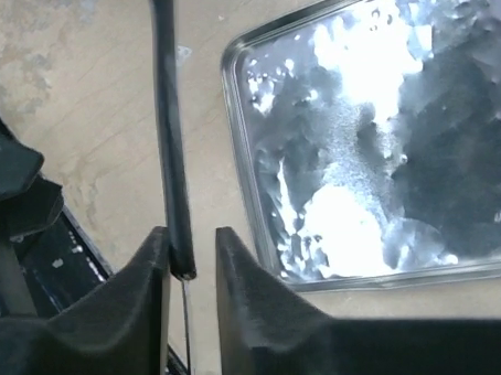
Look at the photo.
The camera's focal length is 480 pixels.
**From the gripper, is the metal tin @ (400, 168) toward the left or right edge of the image?**
Right

**Is 19 centimeters forward too far, in the sense that the gripper's fingertips would go past the metal tin @ (400, 168)? Write 1 for yes and 0 for no.**
1

